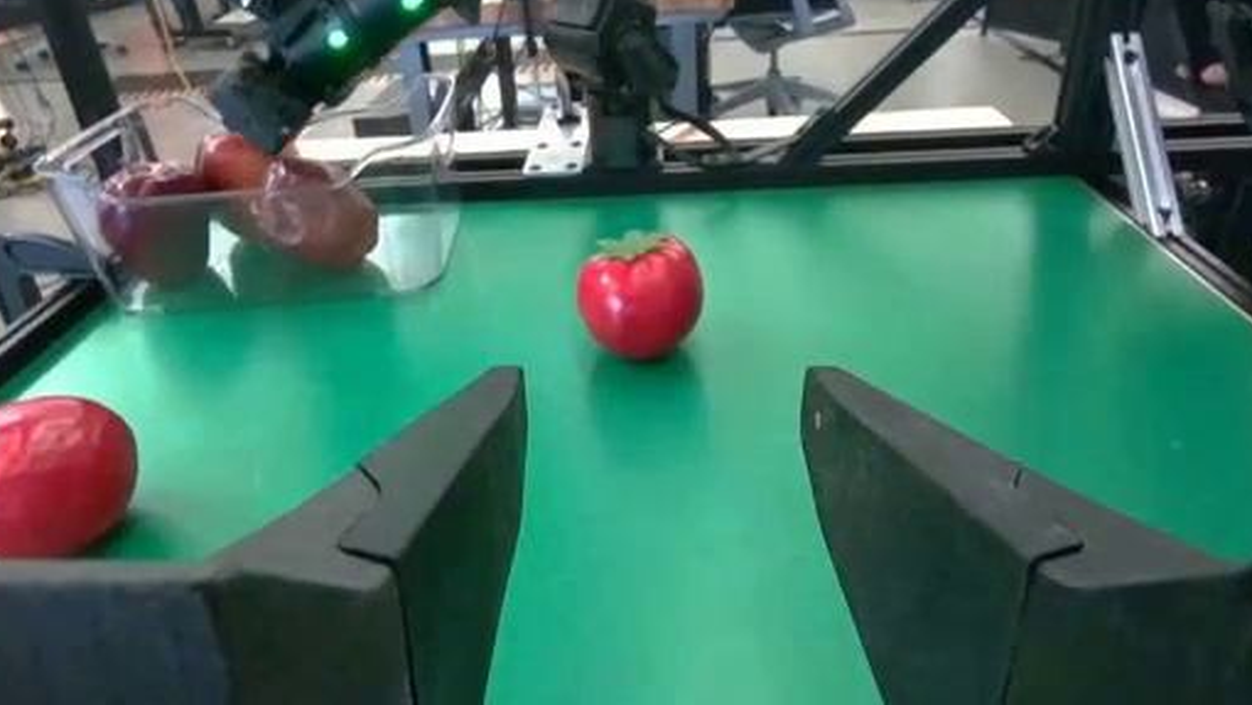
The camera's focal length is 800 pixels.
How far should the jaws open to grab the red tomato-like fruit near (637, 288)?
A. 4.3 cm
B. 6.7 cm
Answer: B.
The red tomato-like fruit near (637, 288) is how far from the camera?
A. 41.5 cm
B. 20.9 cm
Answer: A.
